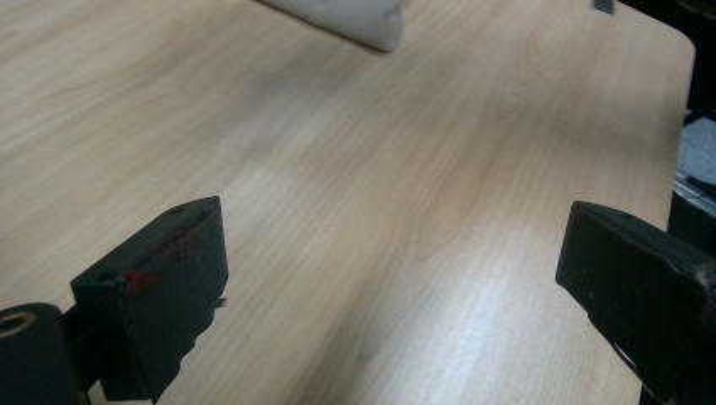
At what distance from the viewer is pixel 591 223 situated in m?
0.079

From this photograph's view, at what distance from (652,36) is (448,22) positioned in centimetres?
21.1

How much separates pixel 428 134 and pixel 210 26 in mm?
171

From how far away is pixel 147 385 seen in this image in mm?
61

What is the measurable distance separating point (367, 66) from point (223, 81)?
0.326ft

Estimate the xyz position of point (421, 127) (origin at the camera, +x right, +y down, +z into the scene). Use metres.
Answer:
(0.042, -0.050, 0.243)

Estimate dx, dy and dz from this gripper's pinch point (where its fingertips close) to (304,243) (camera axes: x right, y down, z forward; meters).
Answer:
(-0.037, 0.014, 0.077)

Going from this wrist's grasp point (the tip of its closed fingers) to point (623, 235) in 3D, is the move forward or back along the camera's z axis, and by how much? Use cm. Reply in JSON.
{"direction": "back", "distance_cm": 4.2}

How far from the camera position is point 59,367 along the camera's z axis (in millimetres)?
51

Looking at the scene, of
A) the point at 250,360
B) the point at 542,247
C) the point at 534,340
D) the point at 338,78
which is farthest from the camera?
the point at 338,78

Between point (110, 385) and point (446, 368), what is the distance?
0.147m

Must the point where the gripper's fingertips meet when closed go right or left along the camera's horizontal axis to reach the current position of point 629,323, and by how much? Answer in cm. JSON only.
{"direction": "right", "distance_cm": 4.3}

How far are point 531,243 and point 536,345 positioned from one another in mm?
57

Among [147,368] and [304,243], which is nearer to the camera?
[147,368]

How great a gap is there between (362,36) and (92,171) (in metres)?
0.197

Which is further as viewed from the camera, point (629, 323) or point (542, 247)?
point (542, 247)

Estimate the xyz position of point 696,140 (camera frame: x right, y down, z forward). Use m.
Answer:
(1.060, -0.195, 1.140)

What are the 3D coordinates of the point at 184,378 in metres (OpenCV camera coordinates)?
(-0.072, 0.073, 0.152)

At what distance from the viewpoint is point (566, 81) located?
11.57 inches

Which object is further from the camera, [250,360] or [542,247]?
[542,247]

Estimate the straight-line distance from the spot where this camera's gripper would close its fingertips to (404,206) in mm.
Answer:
99

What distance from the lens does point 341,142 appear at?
0.226 metres

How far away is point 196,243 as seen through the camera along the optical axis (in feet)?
0.243

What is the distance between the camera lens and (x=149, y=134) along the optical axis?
207 mm

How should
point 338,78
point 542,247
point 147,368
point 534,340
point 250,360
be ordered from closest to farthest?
point 147,368
point 250,360
point 534,340
point 542,247
point 338,78

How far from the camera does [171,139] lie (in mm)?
207

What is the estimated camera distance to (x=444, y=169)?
22.9cm
